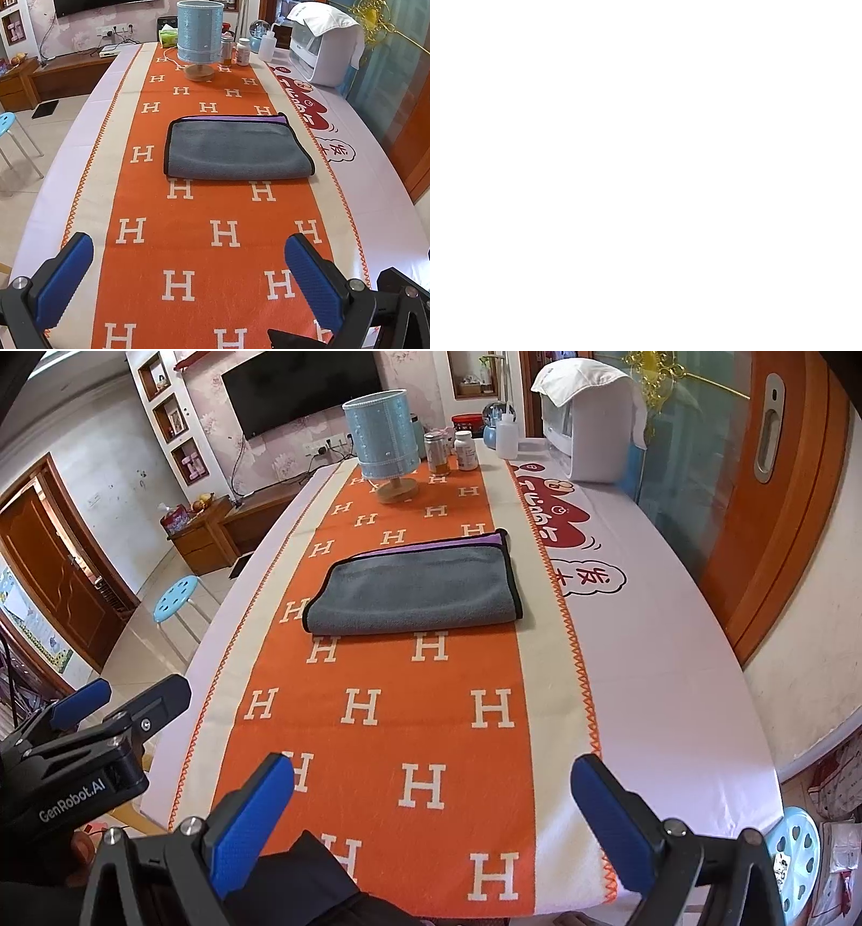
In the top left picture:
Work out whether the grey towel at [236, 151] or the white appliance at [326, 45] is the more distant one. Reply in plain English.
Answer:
In this photo, of the grey towel at [236, 151] and the white appliance at [326, 45], the more distant one is the white appliance.
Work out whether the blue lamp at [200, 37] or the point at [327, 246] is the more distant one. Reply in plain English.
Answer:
In this photo, of the blue lamp at [200, 37] and the point at [327, 246], the more distant one is the blue lamp at [200, 37].
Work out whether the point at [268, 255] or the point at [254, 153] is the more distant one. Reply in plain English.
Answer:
In this photo, of the point at [268, 255] and the point at [254, 153], the more distant one is the point at [254, 153].
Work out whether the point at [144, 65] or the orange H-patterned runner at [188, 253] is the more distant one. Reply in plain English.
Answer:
In this photo, of the point at [144, 65] and the orange H-patterned runner at [188, 253], the more distant one is the point at [144, 65].
